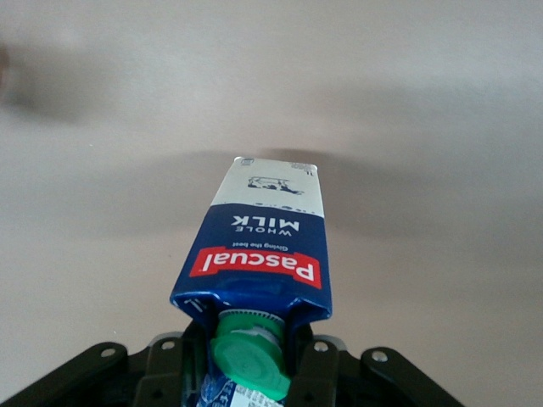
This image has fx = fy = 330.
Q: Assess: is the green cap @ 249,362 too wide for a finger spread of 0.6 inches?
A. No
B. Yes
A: B
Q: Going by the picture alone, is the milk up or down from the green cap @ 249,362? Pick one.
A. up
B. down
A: A
